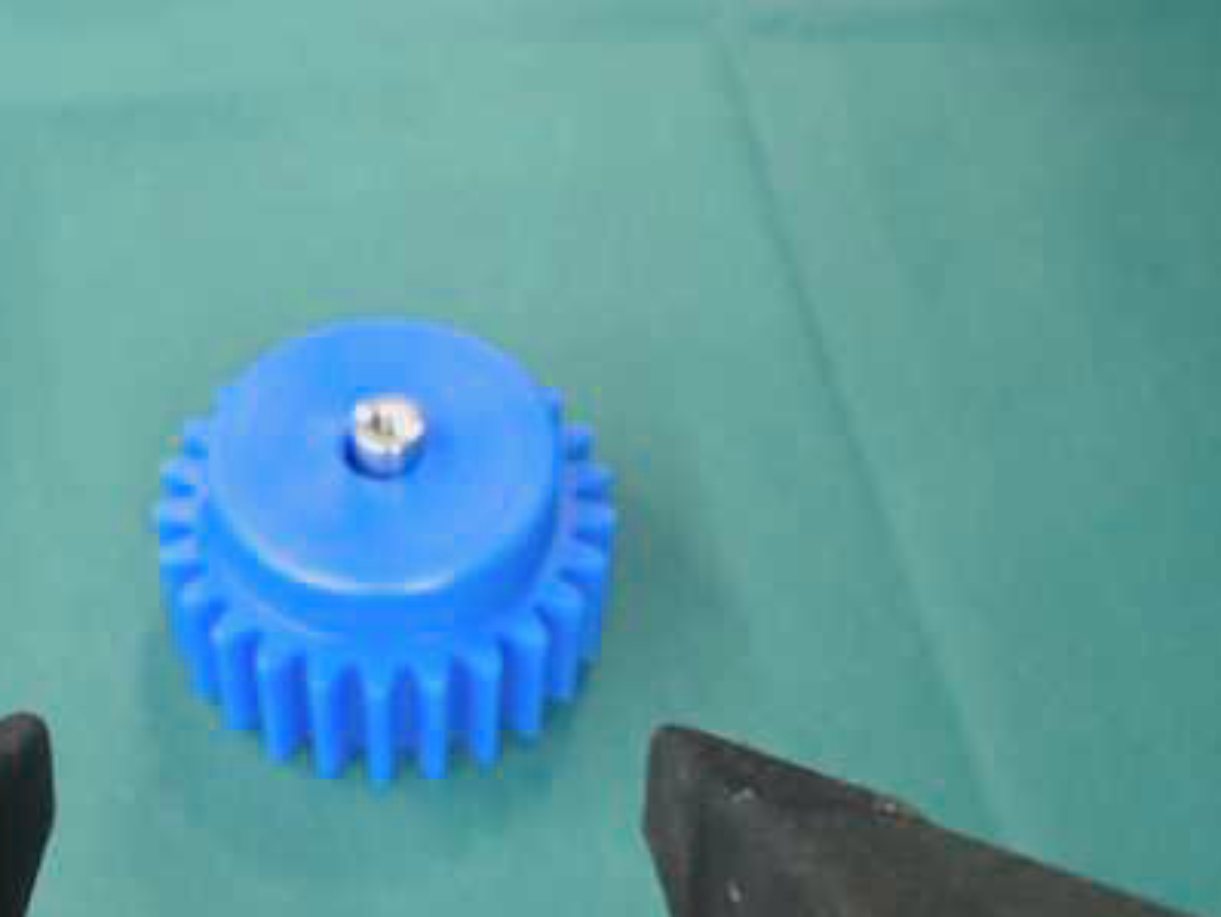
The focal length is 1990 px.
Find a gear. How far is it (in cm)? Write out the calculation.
Position in the image: (385, 550)
Endpoints: (386, 320), (386, 777)
Apparent span = 777 - 320 = 457 px
Physical span ≈ 7.9 cm
Distance from the camera = focal length * physical span / apparent span = 1990 * 7.9 / 457 = 34.4 cm
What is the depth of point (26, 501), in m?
0.38
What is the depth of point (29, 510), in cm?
38.1
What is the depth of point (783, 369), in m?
0.40
